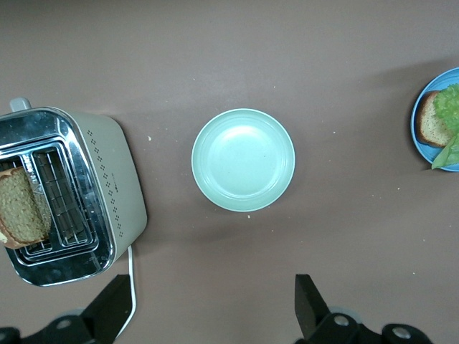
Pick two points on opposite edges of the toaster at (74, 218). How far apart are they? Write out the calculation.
Actual size ~ 23.8 cm
Opposite edges: (67, 111), (79, 280)
Size in the image = sqrt((79 - 67)**2 + (280 - 111)**2) = 169 px
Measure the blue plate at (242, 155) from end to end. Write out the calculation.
Actual size ~ 19.7 cm
Opposite edges: (191, 160), (294, 160)
Size in the image = 294 - 191 = 103 px
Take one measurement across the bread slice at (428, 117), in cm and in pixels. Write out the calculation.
Actual size ~ 10.2 cm
Opposite edges: (422, 97), (438, 147)
Size in the image = sqrt((438 - 422)**2 + (147 - 97)**2) = 52 px
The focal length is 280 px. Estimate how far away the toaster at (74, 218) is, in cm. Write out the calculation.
Depth = focal length * actual size / size in the image = 280 * 23.8 / 169 = 39.4 cm
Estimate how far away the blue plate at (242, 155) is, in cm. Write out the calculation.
Depth = focal length * actual size / size in the image = 280 * 19.7 / 103 = 53.6 cm
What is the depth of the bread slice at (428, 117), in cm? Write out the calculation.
Depth = focal length * actual size / size in the image = 280 * 10.2 / 52 = 54.9 cm
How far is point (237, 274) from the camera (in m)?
0.589
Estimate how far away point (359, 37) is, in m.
0.523
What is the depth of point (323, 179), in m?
0.562
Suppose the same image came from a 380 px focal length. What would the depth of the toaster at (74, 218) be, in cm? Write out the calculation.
Depth = focal length * actual size / size in the image = 380 * 23.8 / 169 = 53.5 cm
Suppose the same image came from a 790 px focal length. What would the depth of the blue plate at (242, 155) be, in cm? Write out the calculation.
Depth = focal length * actual size / size in the image = 790 * 19.7 / 103 = 151.1 cm
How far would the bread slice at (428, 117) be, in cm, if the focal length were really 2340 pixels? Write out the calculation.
Depth = focal length * actual size / size in the image = 2340 * 10.2 / 52 = 459.0 cm
